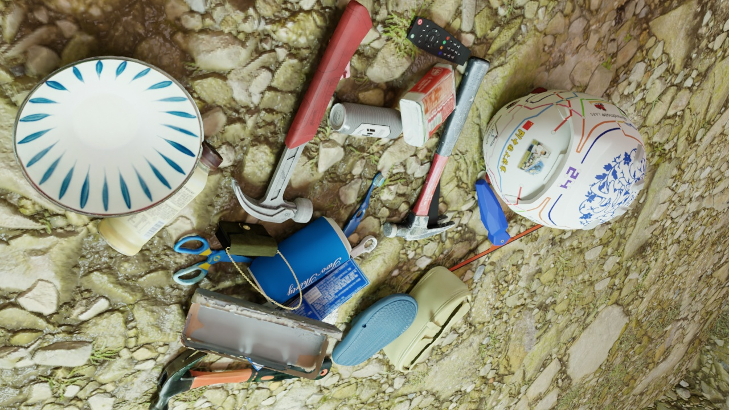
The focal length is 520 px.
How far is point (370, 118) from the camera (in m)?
0.722
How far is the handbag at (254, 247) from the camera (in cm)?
68.9
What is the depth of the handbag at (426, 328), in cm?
107.8
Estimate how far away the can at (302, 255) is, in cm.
79.3
